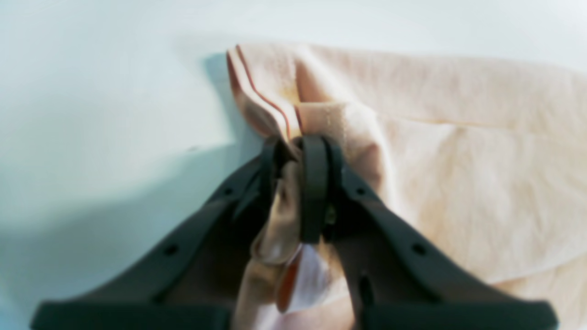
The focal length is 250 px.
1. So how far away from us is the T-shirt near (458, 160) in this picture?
I'd say 14.7 cm.
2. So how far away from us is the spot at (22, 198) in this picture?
I'd say 11.3 cm.
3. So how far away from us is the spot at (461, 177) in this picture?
I'd say 14.6 cm.
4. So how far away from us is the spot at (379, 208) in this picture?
I'd say 7.9 cm.
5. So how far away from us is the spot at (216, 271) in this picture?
I'd say 7.3 cm.
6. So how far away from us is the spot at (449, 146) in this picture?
I'd say 14.7 cm.
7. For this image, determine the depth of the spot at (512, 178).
It's roughly 15.1 cm from the lens.
